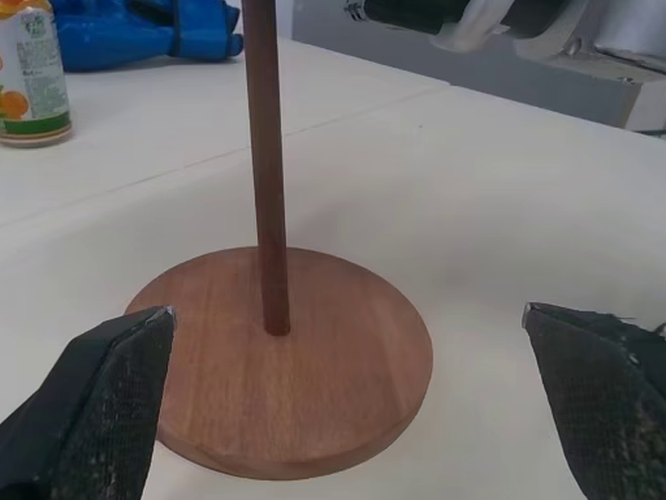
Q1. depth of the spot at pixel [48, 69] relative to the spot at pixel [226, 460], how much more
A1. 217mm.

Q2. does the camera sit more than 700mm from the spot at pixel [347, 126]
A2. No.

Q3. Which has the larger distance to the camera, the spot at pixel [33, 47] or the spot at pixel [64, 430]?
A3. The spot at pixel [33, 47].

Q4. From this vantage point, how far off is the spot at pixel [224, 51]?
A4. 669mm.

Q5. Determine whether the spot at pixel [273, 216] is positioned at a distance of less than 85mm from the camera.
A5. No.

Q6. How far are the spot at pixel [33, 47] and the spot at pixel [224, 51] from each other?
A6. 323mm.

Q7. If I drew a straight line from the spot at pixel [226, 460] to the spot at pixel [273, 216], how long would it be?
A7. 89mm.

